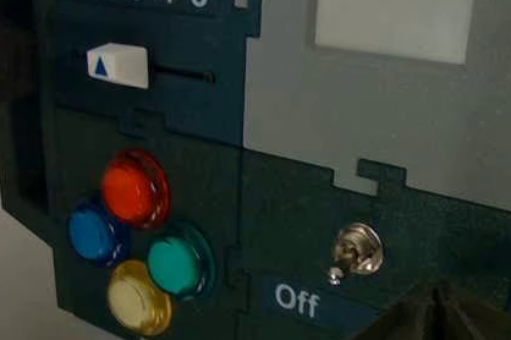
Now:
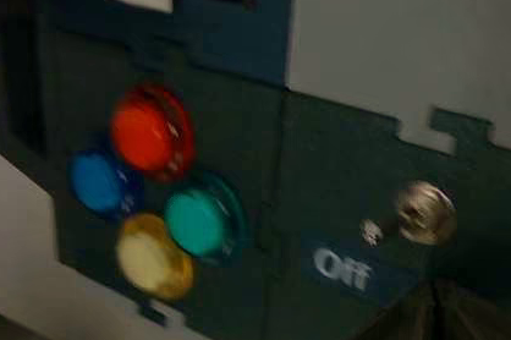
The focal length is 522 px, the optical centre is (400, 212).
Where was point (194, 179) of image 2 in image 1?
[171, 227]
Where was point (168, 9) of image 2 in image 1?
[145, 86]
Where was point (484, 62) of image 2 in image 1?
[395, 120]
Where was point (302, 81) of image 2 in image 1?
[255, 140]
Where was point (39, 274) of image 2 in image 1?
[46, 325]
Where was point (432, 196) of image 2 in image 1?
[362, 232]
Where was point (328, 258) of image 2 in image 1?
[284, 291]
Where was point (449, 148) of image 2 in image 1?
[373, 191]
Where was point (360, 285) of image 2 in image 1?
[310, 313]
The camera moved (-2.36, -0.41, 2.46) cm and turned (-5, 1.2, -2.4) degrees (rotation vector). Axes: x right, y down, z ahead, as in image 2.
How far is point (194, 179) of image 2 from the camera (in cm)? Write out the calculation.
Match in image 1: (171, 227)
Lens distortion: small
With the camera's turn undone = (171, 227) rotated by (5, -1.2, 2.4) degrees = (158, 171)
Parallax in x = 158 - 194 = -36 px
Pixels from centre = 158 - 400 = -242 px
Depth = (focal length · move right - pixels from centre · move ahead) / parallax = (522 · (-2.36) - (-242) · 2.46) / (-36) = (-1231.92 - (-595.32)) / (-36) = -636.6 / (-36) = 17.7 cm
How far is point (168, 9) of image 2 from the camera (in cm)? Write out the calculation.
Match in image 1: (145, 86)
Lens distortion: small
With the camera's turn undone = (145, 86) rotated by (5, -1.2, 2.4) degrees = (131, 24)
Parallax in x = 131 - 168 = -37 px
Pixels from centre = 131 - 400 = -269 px
Depth = (focal length · move right - pixels from centre · move ahead) / parallax = (522 · (-2.36) - (-269) · 2.46) / (-37) = (-1231.92 - (-661.74)) / (-37) = -570.18 / (-37) = 15.4 cm
